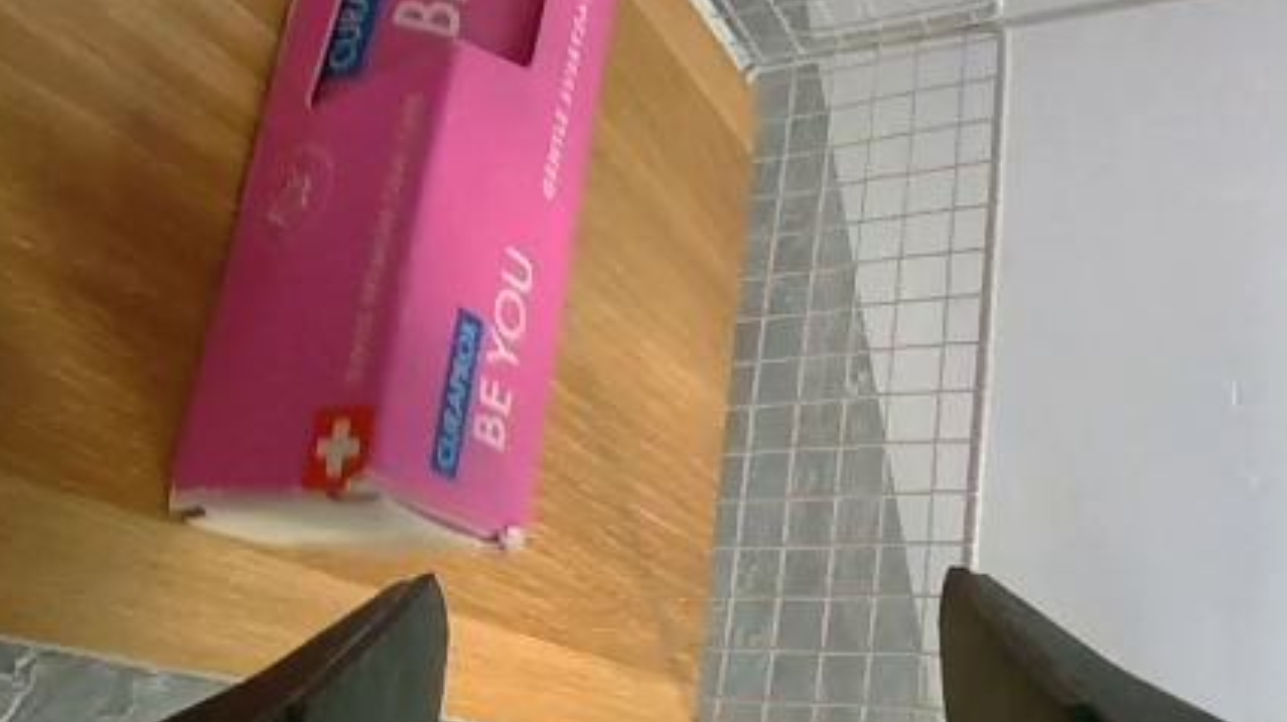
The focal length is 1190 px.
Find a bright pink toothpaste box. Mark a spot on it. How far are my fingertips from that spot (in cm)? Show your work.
Where the fingertips would meet: at (693, 605), depth ≈ 14.9 cm
Bright pink toothpaste box: at (376, 370), depth ≈ 14.4 cm
Ahead = object depth - fingertip depth = 14.4 - 14.9 = -0.5 cm
Right of the fingertips ≈ -3.9 cm
Down from the fingertips ≈ -2.9 cm
Distance = sqrt(ahead^2 + right^2 + down^2) = sqrt((-0.5)^2 + (-3.9)^2 + (-2.9)^2) = 4.9 cm
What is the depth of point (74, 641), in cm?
14.5
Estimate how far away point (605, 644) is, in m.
0.257
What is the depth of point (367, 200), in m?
0.155
